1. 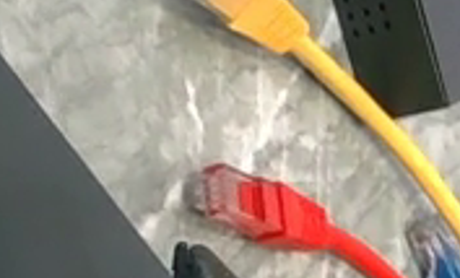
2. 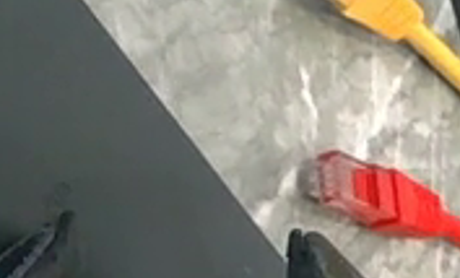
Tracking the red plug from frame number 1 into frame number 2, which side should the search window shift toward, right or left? Right.
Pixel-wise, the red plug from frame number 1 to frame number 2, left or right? Right.
